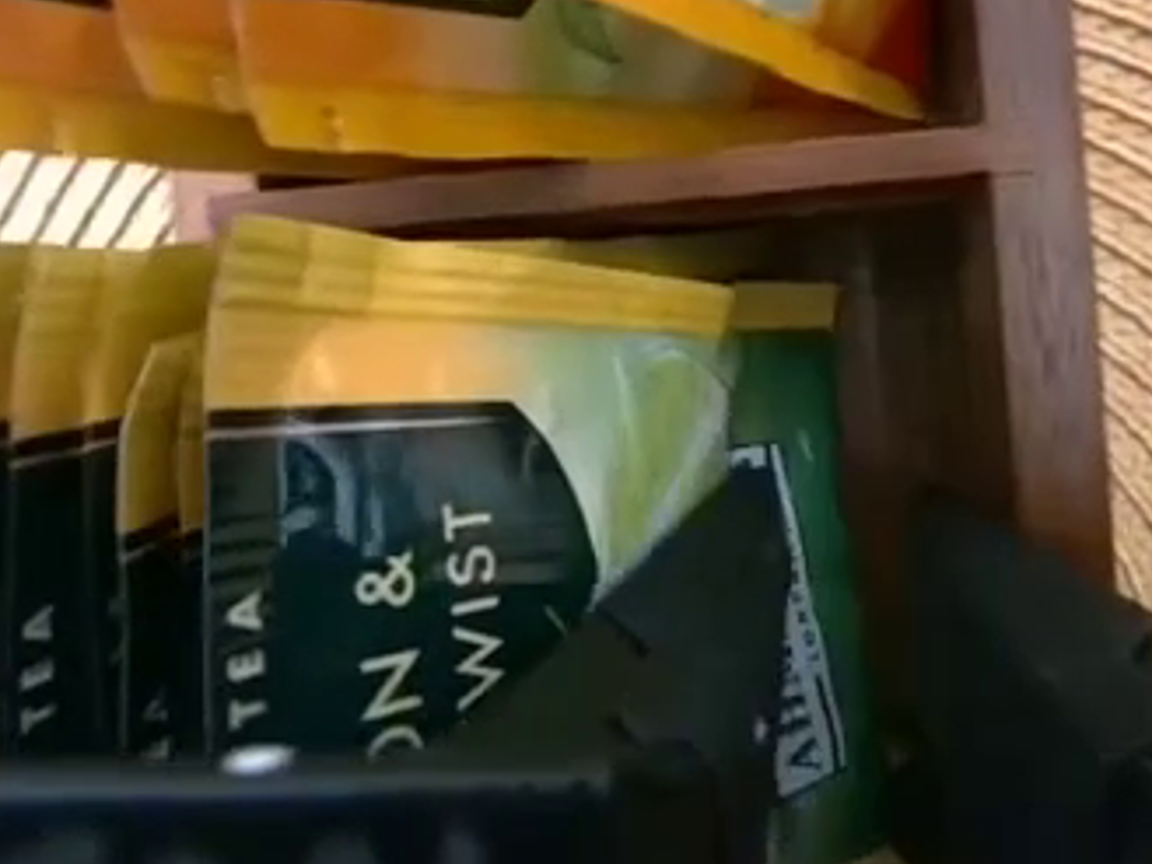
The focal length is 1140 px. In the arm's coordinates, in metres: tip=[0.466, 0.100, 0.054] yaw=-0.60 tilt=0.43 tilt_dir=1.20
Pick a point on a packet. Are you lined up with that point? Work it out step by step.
Packet: at (467, 400)
Spot straight below the gripper: (850, 526)
Gap right in the image ~ -0.027 m
Gap up in the image ~ 0.012 m
Image right, in the arm's axes = (cos(yaw), sin(yaw)) = (cos(-0.60), sin(-0.60)) = (0.825, -0.565)
Image up, in the arm's axes = (-sin(yaw), cos(yaw)) = (0.565, 0.825)
Move = gap right * image right + gap up * image up = -0.027 * (0.825, -0.565) + 0.012 * (0.565, 0.825) = (-0.015, 0.025) m
Goal = tip + move = (0.466, 0.100) + (-0.015, 0.025) = (0.451, 0.125) m
Length of the move = sqrt((-0.015)**2 + 0.025**2) = 0.029 m
Lined up (within 0.02 m)? 0.029 >= 0.02, so no
